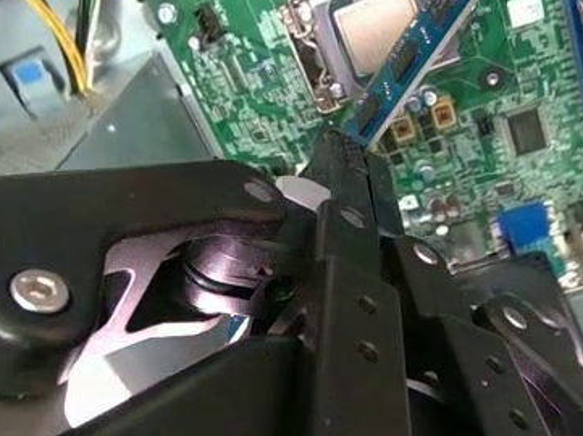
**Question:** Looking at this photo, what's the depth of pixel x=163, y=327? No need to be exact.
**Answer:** approx. 11 cm

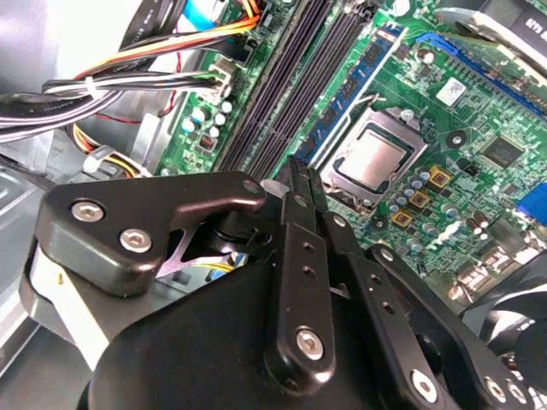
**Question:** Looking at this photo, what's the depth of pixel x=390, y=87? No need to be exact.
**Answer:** approx. 19 cm

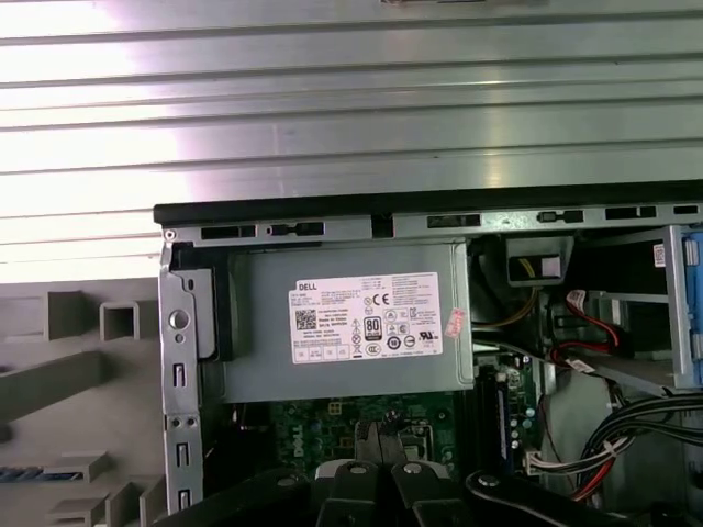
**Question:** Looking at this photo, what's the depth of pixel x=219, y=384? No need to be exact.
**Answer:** approx. 22 cm

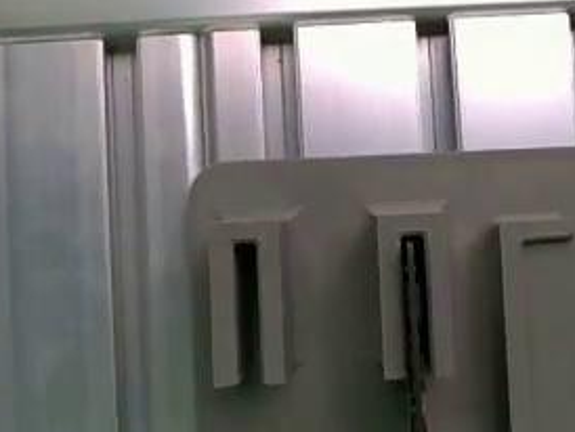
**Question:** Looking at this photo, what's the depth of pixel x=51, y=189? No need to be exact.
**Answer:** approx. 21 cm

